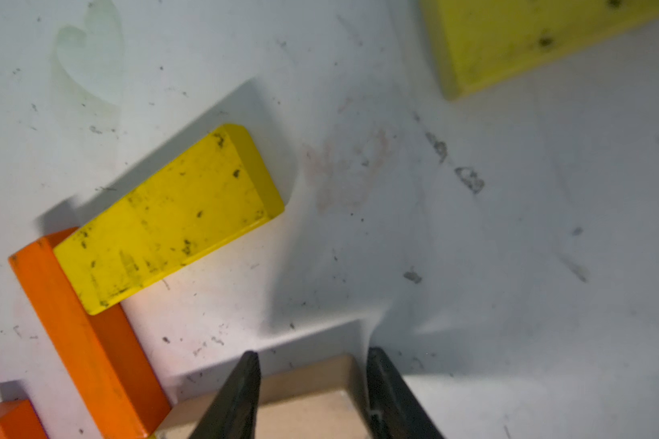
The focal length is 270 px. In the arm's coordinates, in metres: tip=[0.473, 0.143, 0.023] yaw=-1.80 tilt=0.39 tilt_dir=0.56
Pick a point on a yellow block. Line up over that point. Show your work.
Yellow block: at (212, 195)
Where the gripper would land: (312, 348)
Gap right in the picture ≈ -0.027 m
Gap up in the picture ≈ 0.055 m
Picture right, in the arm's axes = (cos(yaw), sin(yaw)) = (cos(-1.80), sin(-1.80)) = (-0.227, -0.974)
Picture up, in the arm's axes = (-sin(yaw), cos(yaw)) = (0.974, -0.227)
Move = gap right × picture right + gap up × picture up = -0.027 × (-0.227, -0.974) + 0.055 × (0.974, -0.227) = (0.060, 0.014) m
New position = tip + move = (0.473, 0.143) + (0.060, 0.014) = (0.533, 0.157) m
Distance to move = √(0.060² + 0.014²) = 0.062 m
Lined up to begin with (within 0.02 m)? 0.062 ≥ 0.02, so no
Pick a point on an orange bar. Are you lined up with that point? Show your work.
Orange bar: at (107, 366)
Where the gripper would land: (312, 348)
Gap right in the picture ≈ -0.084 m
Gap up in the picture ≈ -0.014 m
Picture right, in the arm's axes = (cos(yaw), sin(yaw)) = (cos(-1.80), sin(-1.80)) = (-0.227, -0.974)
Picture up, in the arm's axes = (-sin(yaw), cos(yaw)) = (0.974, -0.227)
Move = gap right × picture right + gap up × picture up = -0.084 × (-0.227, -0.974) + (-0.014) × (0.974, -0.227) = (0.005, 0.085) m
New position = tip + move = (0.473, 0.143) + (0.005, 0.085) = (0.478, 0.228) m
Distance to move = √(0.005² + 0.085²) = 0.085 m
Lined up (within 0.02 m)? 0.085 ≥ 0.02, so no
